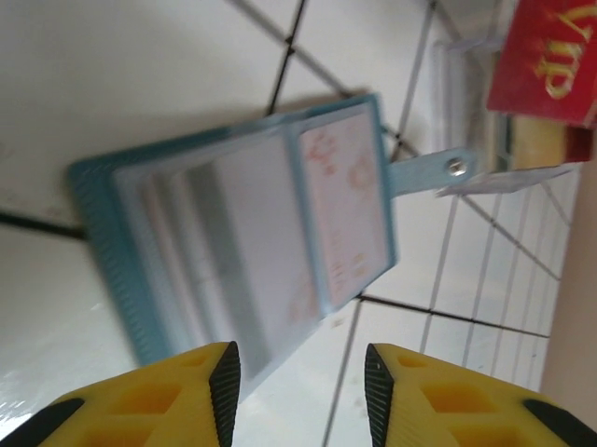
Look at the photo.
**How much should the hand move in the plane normal to the approach direction to point right at the red card at x=550, y=56 (inches)? Return JSON. Count right and up as positive.**
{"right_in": 3.3, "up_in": 2.7}

**how far is the snap at x=456, y=168 away from the gripper tips
Use inches. Return JSON.**
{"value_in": 6.6}

**What's the along-axis gap between the gripper tips and the red card at x=550, y=56 (inches)? Return JSON.**
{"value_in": 2.6}

